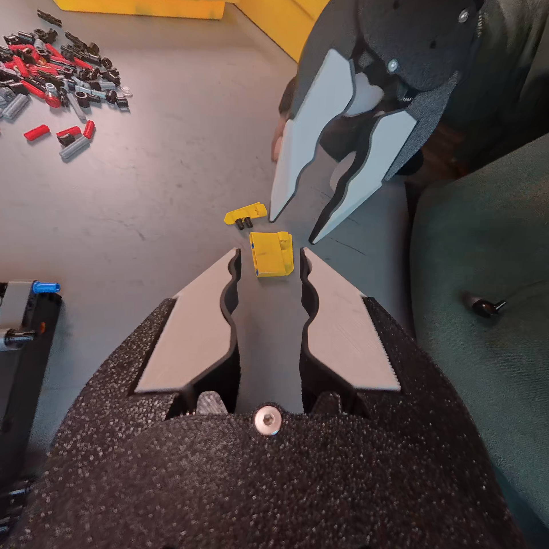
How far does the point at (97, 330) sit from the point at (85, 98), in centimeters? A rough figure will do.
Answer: 18 centimeters
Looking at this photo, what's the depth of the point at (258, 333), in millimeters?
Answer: 169 millimeters
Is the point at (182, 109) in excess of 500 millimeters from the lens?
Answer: no
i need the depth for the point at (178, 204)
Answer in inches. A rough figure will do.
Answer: 7 inches
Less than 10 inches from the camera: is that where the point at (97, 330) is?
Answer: yes
